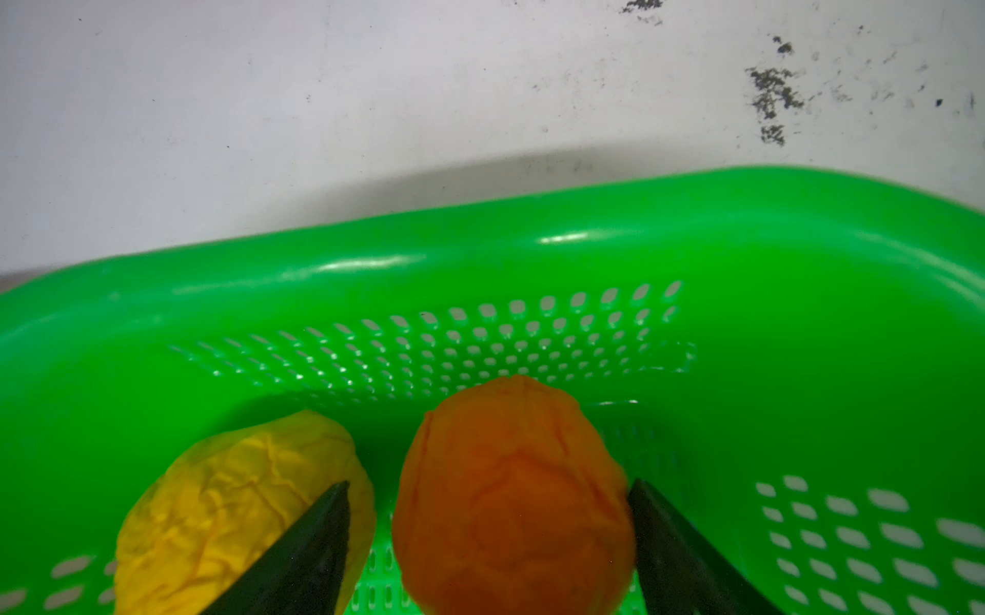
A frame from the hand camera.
Question: Is the tool center point of the end effector to the right of the green tray at pixel 754,312? True or false?
Answer: False.

Question: If the yellow ball at pixel 241,485 marks the destination, how far should the green tray at pixel 754,312 travel left/right, up/down and forward/back as the camera sees it?
Answer: Left 0.130 m / down 0.043 m / forward 0.006 m.

